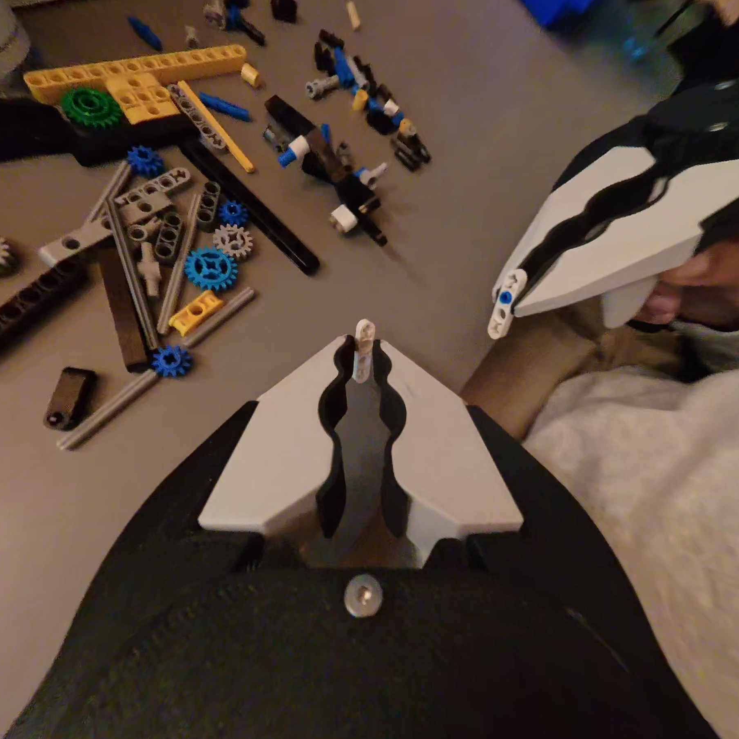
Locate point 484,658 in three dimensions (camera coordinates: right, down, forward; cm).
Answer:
(1.5, 3.8, 4.4)

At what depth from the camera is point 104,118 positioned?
14.8 cm

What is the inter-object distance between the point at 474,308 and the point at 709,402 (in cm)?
12.0

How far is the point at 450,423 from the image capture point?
88 mm

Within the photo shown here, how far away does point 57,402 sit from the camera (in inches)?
4.61

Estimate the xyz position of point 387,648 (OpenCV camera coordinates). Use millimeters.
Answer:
(3, 38, 45)

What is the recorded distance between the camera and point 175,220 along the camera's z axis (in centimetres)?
14.9

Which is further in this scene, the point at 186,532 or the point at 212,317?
the point at 212,317

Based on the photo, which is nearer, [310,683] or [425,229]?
[310,683]

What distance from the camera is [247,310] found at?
0.156m

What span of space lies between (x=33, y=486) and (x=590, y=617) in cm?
16.6

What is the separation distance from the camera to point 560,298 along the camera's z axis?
130 mm

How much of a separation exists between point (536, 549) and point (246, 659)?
0.050 metres

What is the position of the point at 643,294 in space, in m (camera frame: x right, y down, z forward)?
(0.129, -0.036, 0.155)

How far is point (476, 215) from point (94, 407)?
0.777ft

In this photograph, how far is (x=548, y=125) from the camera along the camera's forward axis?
0.281 metres

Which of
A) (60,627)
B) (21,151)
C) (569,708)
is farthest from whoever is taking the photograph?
(21,151)

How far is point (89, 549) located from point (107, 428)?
0.043 meters

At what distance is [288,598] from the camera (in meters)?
0.050

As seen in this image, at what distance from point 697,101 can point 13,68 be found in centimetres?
30.4

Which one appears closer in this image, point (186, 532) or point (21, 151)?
point (186, 532)

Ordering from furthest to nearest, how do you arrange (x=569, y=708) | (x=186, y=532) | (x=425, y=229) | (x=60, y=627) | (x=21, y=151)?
1. (x=425, y=229)
2. (x=21, y=151)
3. (x=60, y=627)
4. (x=186, y=532)
5. (x=569, y=708)

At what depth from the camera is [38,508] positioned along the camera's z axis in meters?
0.115
